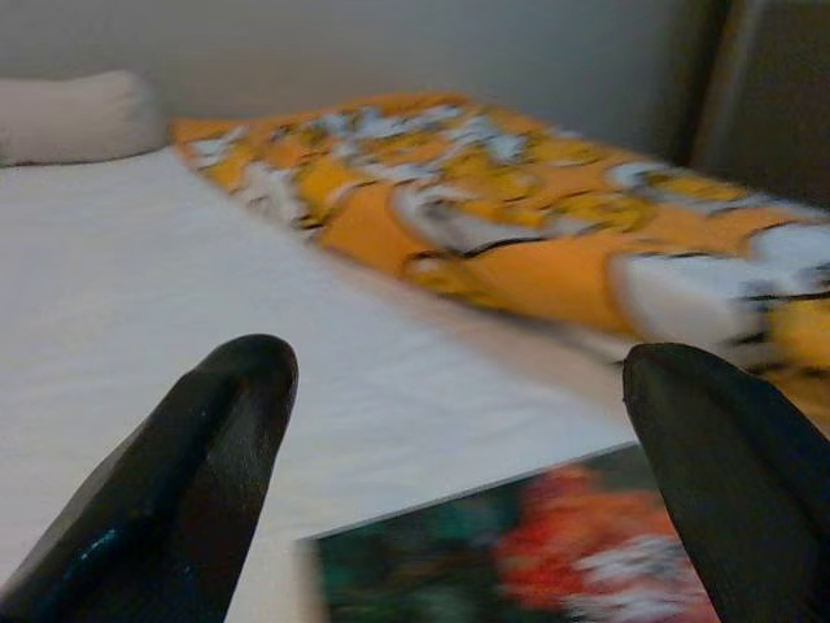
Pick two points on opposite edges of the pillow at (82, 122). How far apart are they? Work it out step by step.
Actual size ≈ 14.0 cm
Edge pixels: (79, 79), (85, 162)
Size in the image = √((85 − 79)² + (162 − 79)²) = 83 px
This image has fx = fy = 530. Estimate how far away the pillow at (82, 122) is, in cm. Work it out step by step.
Distance from the camera = focal length × actual size / size in the image = 530 × 14.0 / 83 = 89.4 cm
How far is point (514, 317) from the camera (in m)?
0.440
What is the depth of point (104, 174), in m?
0.839
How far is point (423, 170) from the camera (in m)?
0.770
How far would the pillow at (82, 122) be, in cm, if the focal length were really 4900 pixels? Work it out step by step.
Distance from the camera = focal length × actual size / size in the image = 4900 × 14.0 / 83 = 826.5 cm
